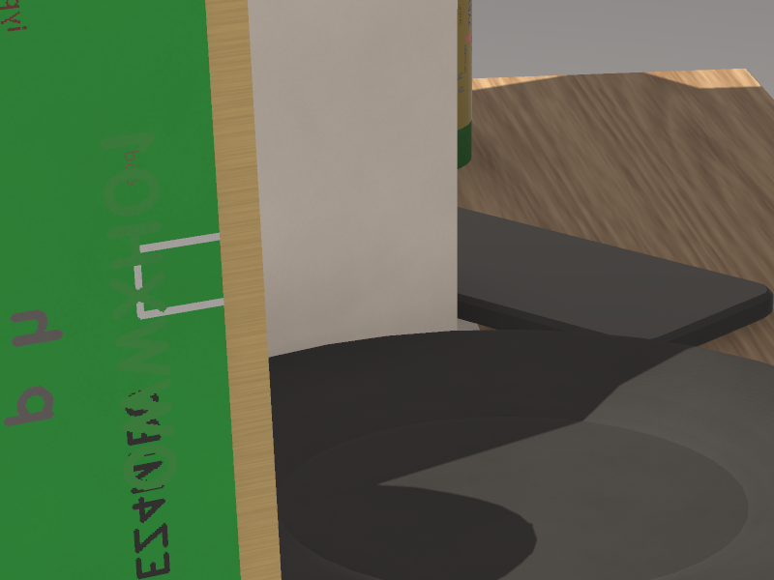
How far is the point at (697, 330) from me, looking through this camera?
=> Roughly 39.4 inches
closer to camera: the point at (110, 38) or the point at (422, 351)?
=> The point at (110, 38)
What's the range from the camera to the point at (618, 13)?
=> Roughly 206.6 inches
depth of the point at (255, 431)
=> Roughly 25.1 inches
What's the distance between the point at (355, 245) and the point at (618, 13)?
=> Roughly 169.8 inches
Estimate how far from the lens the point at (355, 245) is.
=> Roughly 38.4 inches
